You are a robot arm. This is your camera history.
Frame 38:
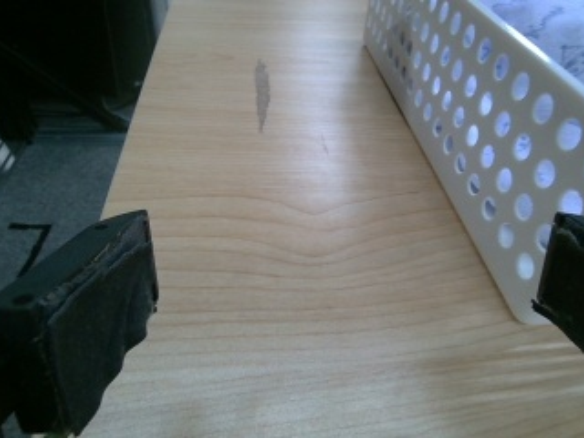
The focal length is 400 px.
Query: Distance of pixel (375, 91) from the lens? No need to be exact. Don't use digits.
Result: twenty-seven centimetres
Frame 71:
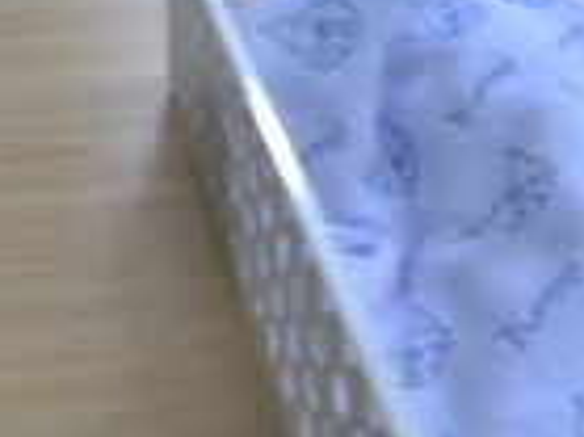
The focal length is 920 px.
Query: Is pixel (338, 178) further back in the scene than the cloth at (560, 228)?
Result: yes
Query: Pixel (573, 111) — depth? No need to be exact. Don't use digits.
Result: twenty-five centimetres
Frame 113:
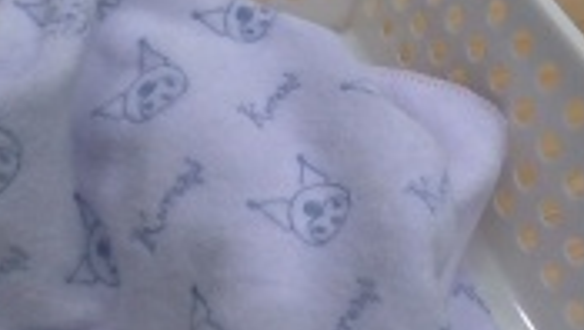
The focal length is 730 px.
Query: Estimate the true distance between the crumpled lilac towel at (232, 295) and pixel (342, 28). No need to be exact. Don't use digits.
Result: eighteen centimetres
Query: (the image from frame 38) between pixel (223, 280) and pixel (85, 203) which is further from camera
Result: pixel (85, 203)
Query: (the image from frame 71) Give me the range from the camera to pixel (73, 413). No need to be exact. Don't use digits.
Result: twenty-four centimetres
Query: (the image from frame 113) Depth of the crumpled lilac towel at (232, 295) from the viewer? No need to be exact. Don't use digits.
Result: seventeen centimetres
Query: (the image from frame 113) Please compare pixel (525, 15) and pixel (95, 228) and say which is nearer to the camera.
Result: pixel (95, 228)
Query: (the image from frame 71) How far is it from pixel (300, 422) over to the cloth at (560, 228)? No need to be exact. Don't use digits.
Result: eight centimetres
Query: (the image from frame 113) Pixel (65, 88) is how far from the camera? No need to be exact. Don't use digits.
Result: nineteen centimetres
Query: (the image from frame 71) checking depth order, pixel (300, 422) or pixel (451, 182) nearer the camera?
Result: pixel (300, 422)
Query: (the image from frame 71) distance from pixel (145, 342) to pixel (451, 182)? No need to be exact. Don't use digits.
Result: ten centimetres
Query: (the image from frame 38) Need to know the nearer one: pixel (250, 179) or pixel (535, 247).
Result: pixel (535, 247)
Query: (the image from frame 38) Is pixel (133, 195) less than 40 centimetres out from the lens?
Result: yes
